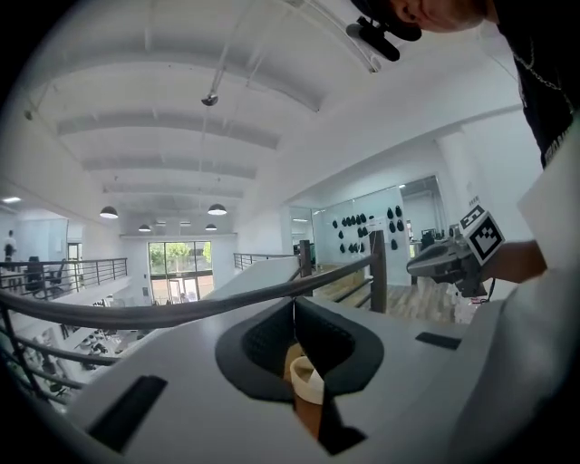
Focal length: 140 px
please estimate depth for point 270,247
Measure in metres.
The distance from the camera to point 270,247 is 3.86 metres.
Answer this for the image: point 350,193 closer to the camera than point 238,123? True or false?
false
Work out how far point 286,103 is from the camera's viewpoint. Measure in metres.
The image puts point 286,103 at a depth of 1.86 metres.
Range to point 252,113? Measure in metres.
Measured from the camera, point 252,113 is 2.10 metres away.
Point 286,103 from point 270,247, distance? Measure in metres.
The 3D distance between point 286,103 and point 270,247 comes to 3.39 metres.
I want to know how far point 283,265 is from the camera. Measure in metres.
Relative to the camera, point 283,265 sits at a depth of 2.23 metres.
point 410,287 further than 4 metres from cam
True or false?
false
